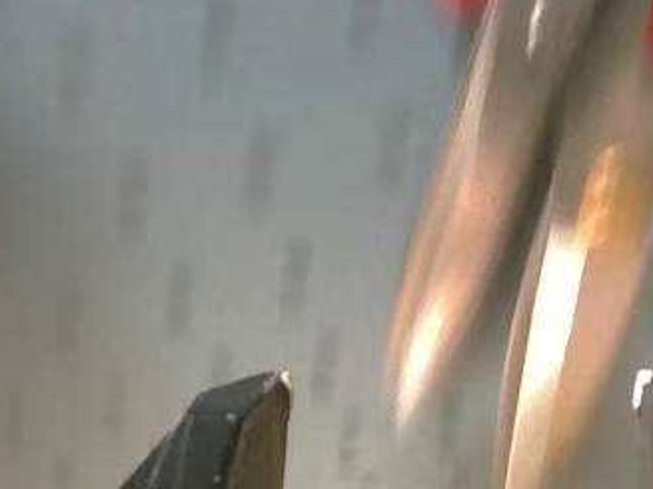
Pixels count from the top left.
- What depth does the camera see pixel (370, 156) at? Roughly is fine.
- 15 centimetres or so.
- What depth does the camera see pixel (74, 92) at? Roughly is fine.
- 14 centimetres or so.
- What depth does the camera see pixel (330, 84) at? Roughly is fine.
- 14 centimetres or so.
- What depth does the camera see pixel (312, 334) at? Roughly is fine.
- 17 centimetres or so.
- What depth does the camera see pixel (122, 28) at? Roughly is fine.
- 14 centimetres or so.
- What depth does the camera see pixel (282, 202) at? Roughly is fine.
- 15 centimetres or so.
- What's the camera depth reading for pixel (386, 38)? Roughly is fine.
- It's about 13 centimetres away.
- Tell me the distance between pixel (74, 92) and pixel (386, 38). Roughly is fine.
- Close to 5 centimetres.
